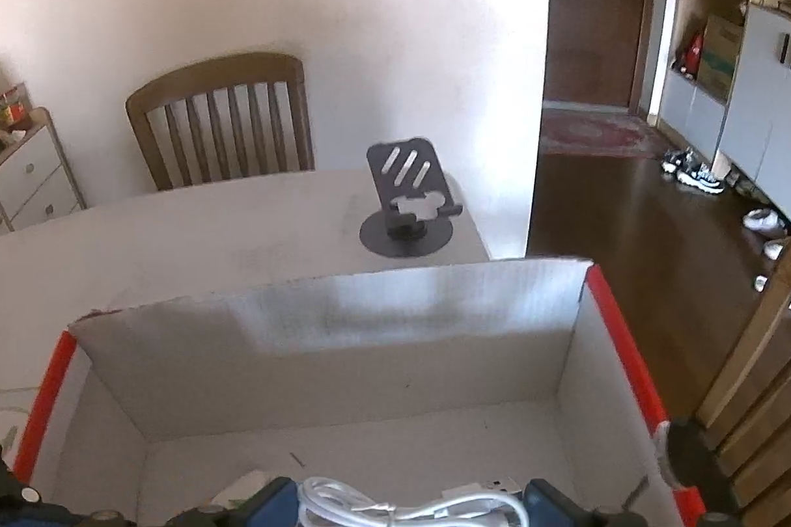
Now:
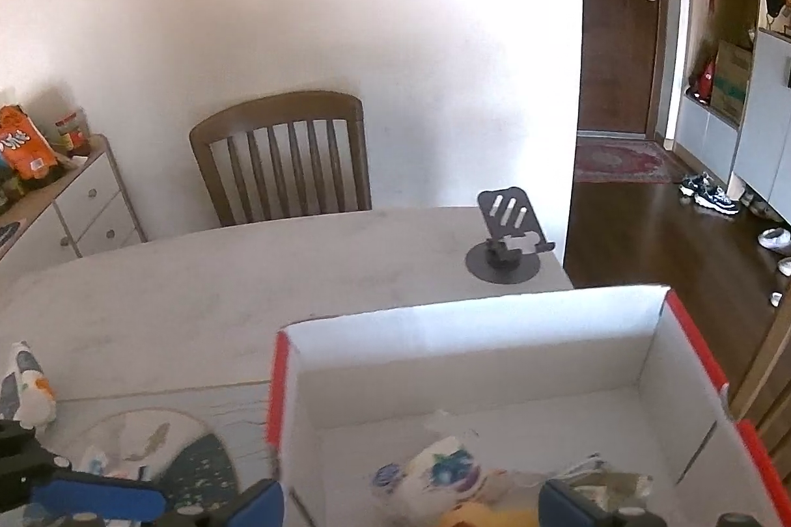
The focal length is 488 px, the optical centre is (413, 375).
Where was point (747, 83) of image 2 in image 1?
[736, 58]
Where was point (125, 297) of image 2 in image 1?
[16, 281]
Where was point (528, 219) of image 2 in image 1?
[432, 177]
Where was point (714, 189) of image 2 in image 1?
[698, 166]
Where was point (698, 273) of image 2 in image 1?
[678, 255]
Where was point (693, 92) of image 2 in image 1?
[679, 66]
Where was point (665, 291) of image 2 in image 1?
[586, 267]
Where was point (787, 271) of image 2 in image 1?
[773, 254]
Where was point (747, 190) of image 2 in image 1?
[733, 169]
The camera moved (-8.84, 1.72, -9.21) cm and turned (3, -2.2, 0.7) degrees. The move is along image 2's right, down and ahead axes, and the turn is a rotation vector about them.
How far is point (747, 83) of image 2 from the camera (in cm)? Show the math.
Same point in image 1: (736, 58)
Lens distortion: too large to triangulate
Depth by eye ≈ 155.7 cm
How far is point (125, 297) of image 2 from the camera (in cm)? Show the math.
Same point in image 1: (16, 281)
Lens distortion: too large to triangulate
Depth by eye ≈ 54.7 cm
